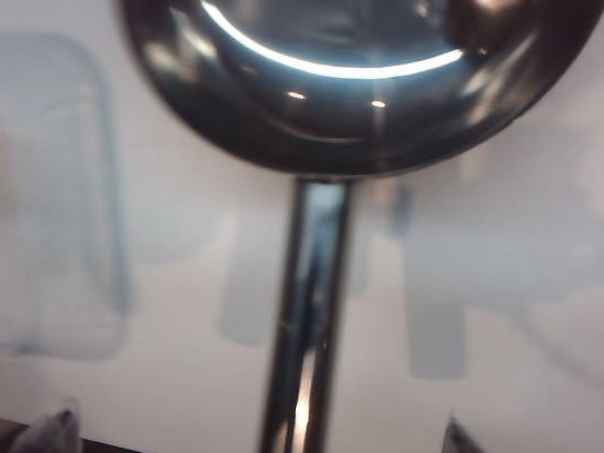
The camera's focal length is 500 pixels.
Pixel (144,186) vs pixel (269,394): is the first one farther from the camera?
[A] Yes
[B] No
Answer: A
